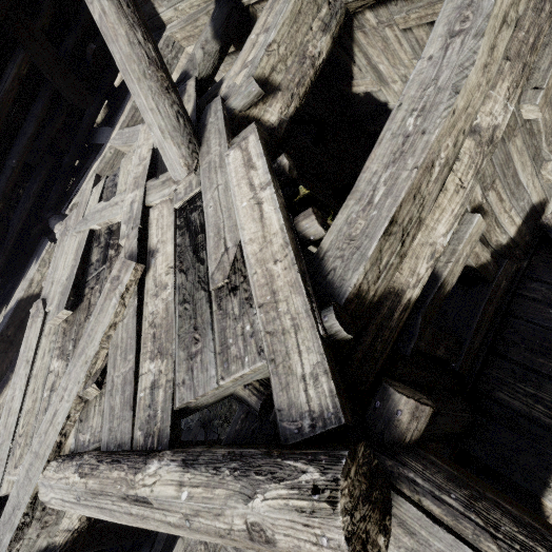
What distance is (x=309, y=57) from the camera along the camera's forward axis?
4.15 m

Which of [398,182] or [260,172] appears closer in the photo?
[398,182]

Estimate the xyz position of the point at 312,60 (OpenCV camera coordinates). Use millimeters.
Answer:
(469, -2709, 4178)

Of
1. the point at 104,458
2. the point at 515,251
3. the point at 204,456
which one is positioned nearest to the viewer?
the point at 204,456

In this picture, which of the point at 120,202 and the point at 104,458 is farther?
the point at 120,202

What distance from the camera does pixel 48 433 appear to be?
2998 mm

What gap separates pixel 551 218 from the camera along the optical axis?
3.91 m

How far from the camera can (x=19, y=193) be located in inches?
271

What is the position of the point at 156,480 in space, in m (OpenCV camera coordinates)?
(-0.66, 1.14, 1.94)

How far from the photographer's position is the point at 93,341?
3083mm

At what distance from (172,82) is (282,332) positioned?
303 cm

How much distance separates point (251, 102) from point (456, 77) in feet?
7.64

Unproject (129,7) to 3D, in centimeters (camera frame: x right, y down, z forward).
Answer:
(-142, -262, 335)

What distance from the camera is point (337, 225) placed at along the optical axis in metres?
2.28

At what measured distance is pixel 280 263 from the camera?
2157 mm

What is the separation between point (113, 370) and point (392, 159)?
271cm

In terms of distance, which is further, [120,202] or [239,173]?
[120,202]

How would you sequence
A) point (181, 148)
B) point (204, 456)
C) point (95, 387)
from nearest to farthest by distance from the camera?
1. point (204, 456)
2. point (95, 387)
3. point (181, 148)

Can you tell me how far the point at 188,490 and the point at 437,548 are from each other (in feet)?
3.90

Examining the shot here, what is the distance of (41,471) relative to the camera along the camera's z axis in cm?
286

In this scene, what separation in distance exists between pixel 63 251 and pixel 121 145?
2163mm

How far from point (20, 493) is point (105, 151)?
18.7 feet

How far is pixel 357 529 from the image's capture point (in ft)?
4.14
